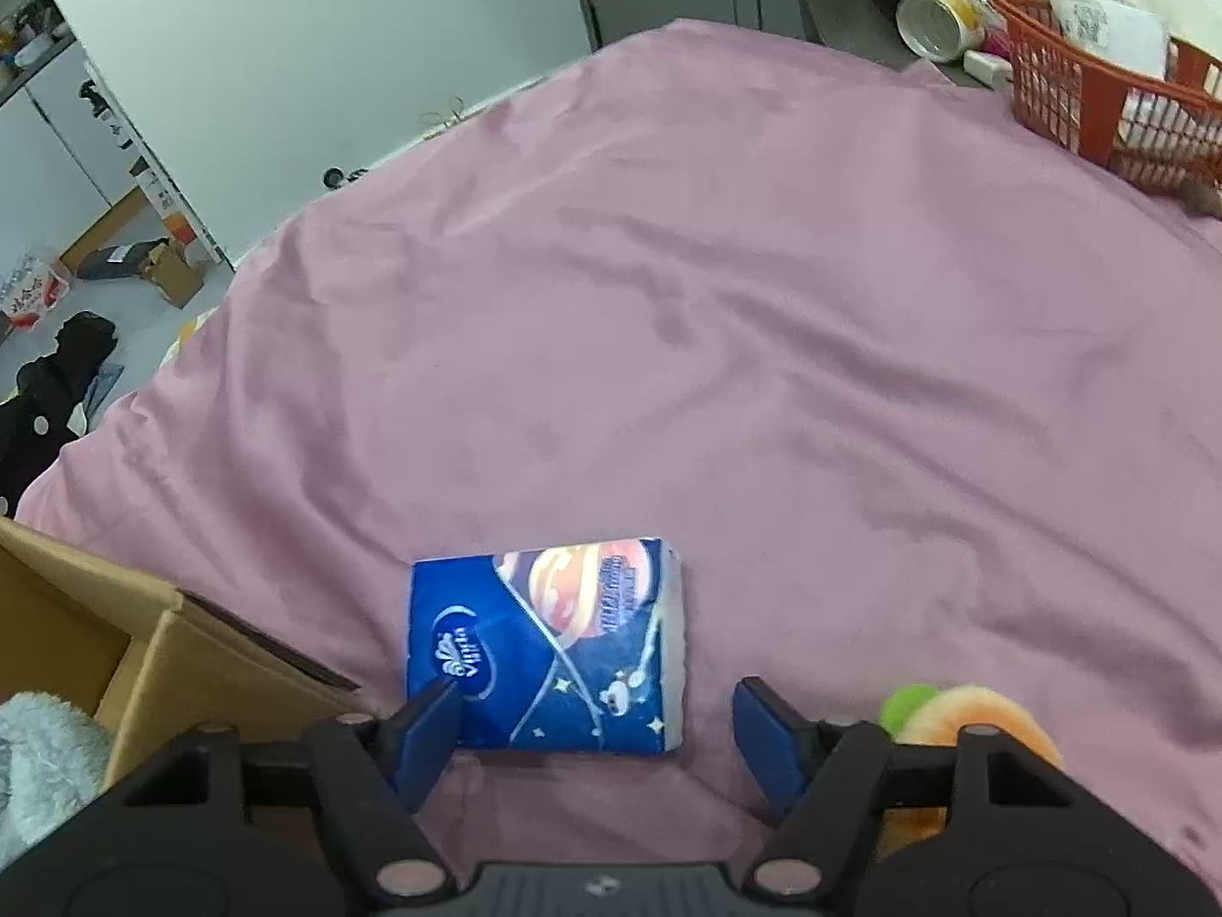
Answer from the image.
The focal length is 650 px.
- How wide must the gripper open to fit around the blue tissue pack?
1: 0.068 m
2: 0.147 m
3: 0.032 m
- 1
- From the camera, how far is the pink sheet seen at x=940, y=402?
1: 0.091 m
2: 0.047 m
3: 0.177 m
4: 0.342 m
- 3
